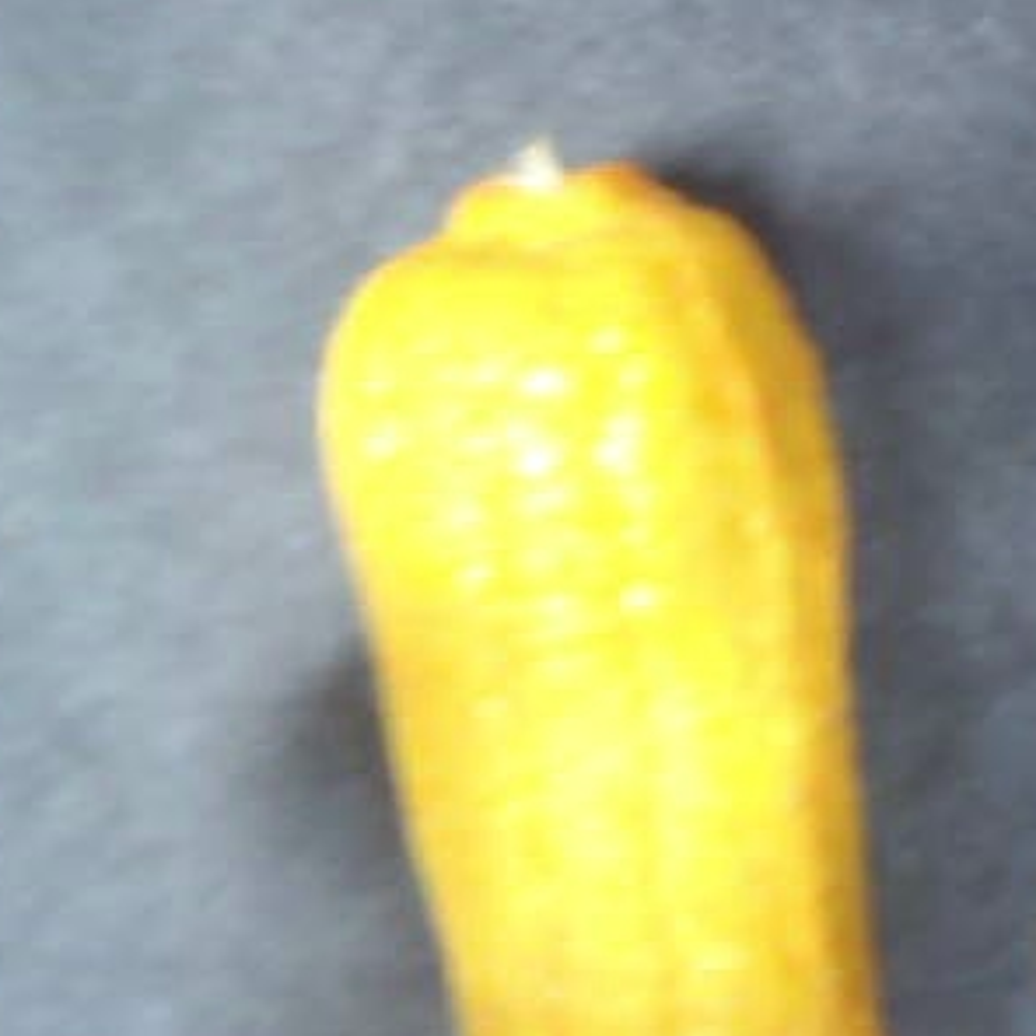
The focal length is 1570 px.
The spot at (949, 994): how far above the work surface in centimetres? Its height is 0.0 cm.
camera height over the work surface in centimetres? It's 15.8 cm up.
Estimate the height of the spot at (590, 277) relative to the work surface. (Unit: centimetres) Its height is 3.5 cm.
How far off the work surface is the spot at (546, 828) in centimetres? It's 3.7 cm up.
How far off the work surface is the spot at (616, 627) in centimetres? It's 3.9 cm up.
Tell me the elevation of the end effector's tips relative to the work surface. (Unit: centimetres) I'd estimate 3.0 cm.
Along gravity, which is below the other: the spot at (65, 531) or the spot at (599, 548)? The spot at (65, 531) is lower.
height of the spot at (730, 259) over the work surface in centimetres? Its height is 2.9 cm.
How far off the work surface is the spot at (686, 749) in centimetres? Its height is 3.8 cm.
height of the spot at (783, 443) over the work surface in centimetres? It's 3.2 cm up.
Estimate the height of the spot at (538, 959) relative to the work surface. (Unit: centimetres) Its height is 3.4 cm.
